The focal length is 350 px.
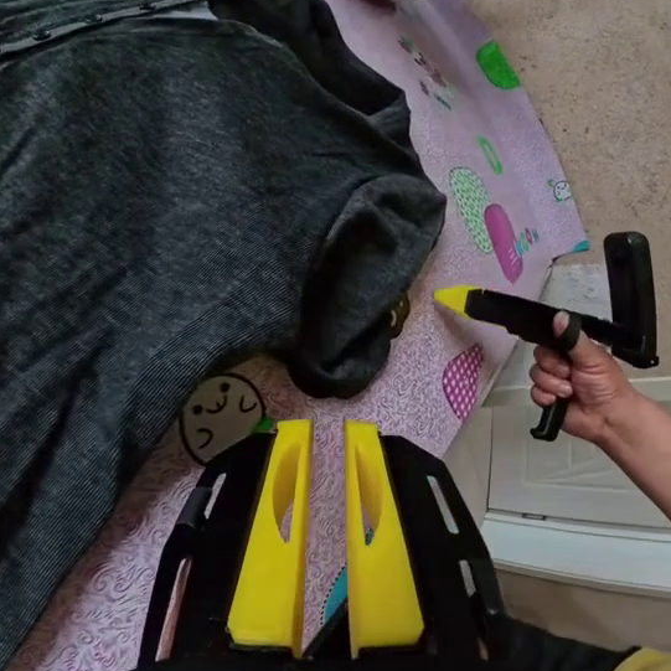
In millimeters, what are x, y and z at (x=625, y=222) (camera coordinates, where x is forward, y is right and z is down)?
(665, 678, -318)

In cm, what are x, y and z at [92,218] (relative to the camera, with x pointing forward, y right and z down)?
(14.8, -11.7, -6.4)

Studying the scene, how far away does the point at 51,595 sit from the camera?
9.0 cm

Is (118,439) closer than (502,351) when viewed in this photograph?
Yes

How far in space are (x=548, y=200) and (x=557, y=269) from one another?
18.6cm

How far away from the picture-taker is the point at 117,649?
0.101 m

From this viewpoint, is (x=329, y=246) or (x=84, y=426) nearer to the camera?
(x=84, y=426)

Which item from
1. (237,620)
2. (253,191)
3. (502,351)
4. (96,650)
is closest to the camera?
(237,620)

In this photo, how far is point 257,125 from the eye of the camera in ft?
0.744

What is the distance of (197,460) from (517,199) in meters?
0.760

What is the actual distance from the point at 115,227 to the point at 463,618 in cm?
20.5

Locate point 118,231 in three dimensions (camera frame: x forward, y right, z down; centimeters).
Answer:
(15.6, -10.6, -5.7)

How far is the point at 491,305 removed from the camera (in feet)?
0.901

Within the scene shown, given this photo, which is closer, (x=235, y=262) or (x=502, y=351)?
(x=235, y=262)

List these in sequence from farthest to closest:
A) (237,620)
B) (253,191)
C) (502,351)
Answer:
(502,351) > (253,191) > (237,620)

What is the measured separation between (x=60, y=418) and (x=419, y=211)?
1.000ft

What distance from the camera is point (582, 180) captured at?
0.688 m

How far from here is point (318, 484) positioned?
0.204 metres

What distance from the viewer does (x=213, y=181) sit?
18.2 centimetres

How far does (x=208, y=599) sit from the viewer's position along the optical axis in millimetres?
54

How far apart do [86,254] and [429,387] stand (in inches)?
10.92

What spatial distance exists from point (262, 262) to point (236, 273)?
1.4 cm

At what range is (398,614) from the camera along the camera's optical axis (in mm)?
53
